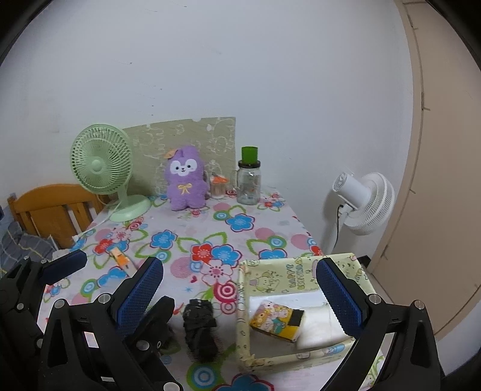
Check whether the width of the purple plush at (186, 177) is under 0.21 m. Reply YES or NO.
YES
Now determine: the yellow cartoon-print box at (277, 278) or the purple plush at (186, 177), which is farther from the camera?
purple plush
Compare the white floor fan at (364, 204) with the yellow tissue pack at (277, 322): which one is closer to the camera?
yellow tissue pack
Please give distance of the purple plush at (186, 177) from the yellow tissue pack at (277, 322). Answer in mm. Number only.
488
